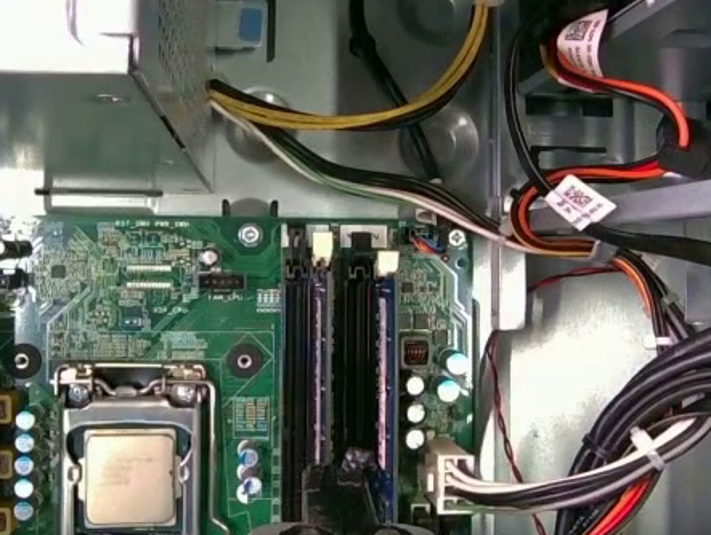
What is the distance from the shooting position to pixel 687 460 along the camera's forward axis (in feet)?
0.877

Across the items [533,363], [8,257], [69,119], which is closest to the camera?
[69,119]

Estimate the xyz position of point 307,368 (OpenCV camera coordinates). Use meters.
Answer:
(-0.017, 0.034, 0.218)

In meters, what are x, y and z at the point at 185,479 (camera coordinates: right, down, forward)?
(-0.057, 0.071, 0.212)

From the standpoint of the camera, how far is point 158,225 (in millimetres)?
215

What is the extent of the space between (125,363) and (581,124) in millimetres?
187

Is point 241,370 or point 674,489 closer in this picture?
point 241,370

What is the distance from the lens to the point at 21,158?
0.143m

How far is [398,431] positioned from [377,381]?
0.021 meters

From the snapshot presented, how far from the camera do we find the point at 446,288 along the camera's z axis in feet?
0.756

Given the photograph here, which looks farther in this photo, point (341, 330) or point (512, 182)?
point (512, 182)

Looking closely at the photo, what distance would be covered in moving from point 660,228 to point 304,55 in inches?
5.26

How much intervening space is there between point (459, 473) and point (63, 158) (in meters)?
0.148

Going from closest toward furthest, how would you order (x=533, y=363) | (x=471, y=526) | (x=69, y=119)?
1. (x=69, y=119)
2. (x=471, y=526)
3. (x=533, y=363)

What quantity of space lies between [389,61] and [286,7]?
0.043m

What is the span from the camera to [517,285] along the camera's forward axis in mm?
241

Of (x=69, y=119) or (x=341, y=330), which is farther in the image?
(x=341, y=330)

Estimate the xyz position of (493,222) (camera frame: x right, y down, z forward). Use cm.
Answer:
(4.7, -1.5, 22.1)

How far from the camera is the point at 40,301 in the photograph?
20.8cm

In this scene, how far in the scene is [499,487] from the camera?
0.641 ft

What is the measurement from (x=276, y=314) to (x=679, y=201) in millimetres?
130

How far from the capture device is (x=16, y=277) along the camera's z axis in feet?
0.677

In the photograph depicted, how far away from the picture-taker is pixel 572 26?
179mm
